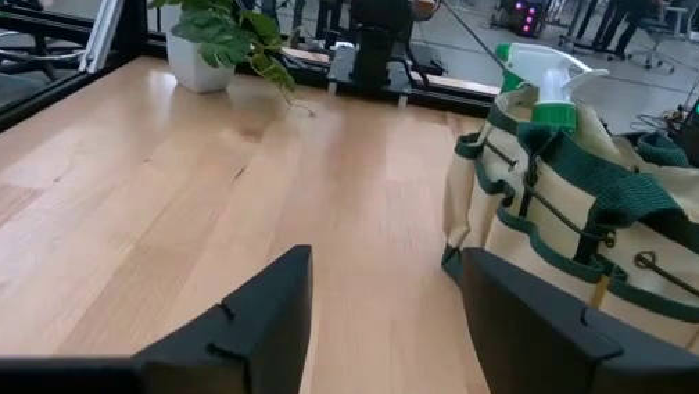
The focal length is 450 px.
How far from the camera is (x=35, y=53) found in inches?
91.61

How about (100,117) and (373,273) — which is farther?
(100,117)

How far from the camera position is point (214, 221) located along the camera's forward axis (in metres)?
0.361

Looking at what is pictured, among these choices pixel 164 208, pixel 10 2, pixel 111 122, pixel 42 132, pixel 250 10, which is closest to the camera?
pixel 164 208

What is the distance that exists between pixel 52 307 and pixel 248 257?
4.89 inches

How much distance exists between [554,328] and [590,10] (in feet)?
18.022

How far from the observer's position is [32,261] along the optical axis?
294mm

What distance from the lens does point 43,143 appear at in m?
0.416

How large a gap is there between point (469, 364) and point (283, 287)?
0.776ft

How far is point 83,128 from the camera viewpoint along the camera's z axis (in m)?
0.454

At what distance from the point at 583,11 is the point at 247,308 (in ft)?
18.053

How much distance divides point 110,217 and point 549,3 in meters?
5.308

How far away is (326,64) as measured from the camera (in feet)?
2.335

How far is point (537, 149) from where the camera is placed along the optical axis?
25.3 centimetres

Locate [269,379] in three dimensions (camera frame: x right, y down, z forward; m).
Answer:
(-0.012, 0.028, 0.070)

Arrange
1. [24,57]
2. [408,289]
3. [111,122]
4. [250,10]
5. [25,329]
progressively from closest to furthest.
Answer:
[25,329] < [408,289] < [111,122] < [250,10] < [24,57]

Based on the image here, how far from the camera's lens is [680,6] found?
4192 mm

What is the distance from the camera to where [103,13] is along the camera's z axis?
60.2 centimetres

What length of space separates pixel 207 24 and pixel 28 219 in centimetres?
28.7

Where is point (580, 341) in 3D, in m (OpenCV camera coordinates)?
(0.032, 0.020, 0.062)

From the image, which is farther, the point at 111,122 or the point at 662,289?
the point at 111,122

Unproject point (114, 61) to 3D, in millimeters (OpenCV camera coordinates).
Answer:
(-326, -187, 617)

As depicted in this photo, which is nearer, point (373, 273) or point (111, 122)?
point (373, 273)
